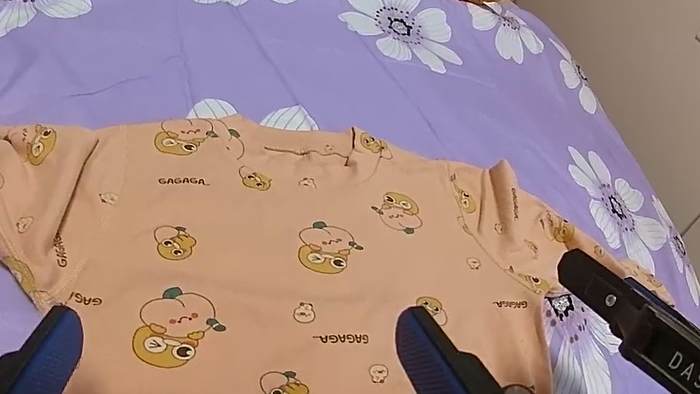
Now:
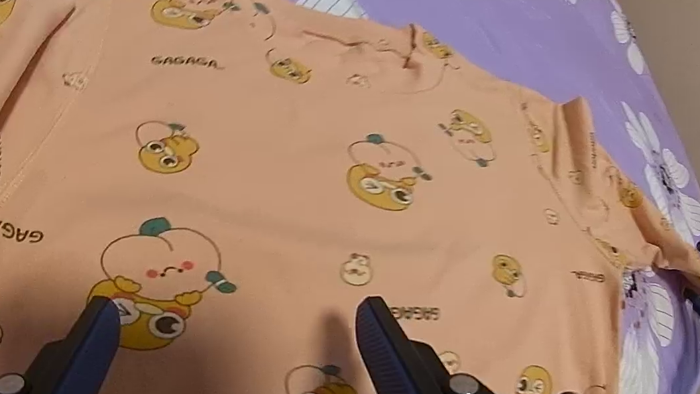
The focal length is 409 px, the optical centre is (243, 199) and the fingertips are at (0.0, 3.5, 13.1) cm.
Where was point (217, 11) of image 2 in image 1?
[201, 139]
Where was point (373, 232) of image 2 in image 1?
[316, 289]
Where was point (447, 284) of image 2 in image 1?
[375, 320]
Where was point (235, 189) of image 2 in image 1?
[222, 267]
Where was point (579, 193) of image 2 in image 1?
[502, 240]
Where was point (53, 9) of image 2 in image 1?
[84, 143]
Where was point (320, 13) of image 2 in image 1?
[279, 130]
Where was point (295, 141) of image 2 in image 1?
[261, 233]
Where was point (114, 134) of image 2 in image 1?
[139, 235]
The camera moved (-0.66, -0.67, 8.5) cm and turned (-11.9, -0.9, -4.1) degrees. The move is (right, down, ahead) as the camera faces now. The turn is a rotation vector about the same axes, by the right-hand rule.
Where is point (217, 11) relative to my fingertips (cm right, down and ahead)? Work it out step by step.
Match in image 1: (201, 139)
Lens distortion: too large to triangulate
Depth by eye ≈ 21.0 cm
Right of the camera ≈ -1.5 cm
Down from the camera ≈ -10.4 cm
From the fingertips = (right, down, depth) - fingertips = (-1.5, -10.4, 21.0) - (0.0, 3.5, 13.1) = (-1.5, -13.9, 7.9) cm
Is that point where the fingertips would close? no
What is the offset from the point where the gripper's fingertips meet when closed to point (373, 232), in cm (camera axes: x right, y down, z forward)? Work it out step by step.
Match in image 1: (316, 289)
Lens distortion: small
Without the rotation = (316, 289) rotated by (11.9, 0.9, 4.1) degrees = (317, 208)
Shift in x = 317 - 373 = -56 px
Pixels from centre = 317 - 243 = 74 px
Depth = (focal length * move right - pixels from centre * move ahead) / shift = (409 * (-0.66) - 74 * 8.5) / (-56) = (-269.94 - 629) / (-56) = -898.94 / (-56) = 16.1 cm
Right of the camera ≈ 5.3 cm
Down from the camera ≈ 1.4 cm
From the fingertips = (right, down, depth) - fingertips = (5.3, 1.4, 16.1) - (0.0, 3.5, 13.1) = (5.3, -2.1, 3.0) cm
Is that point where the fingertips would close? no
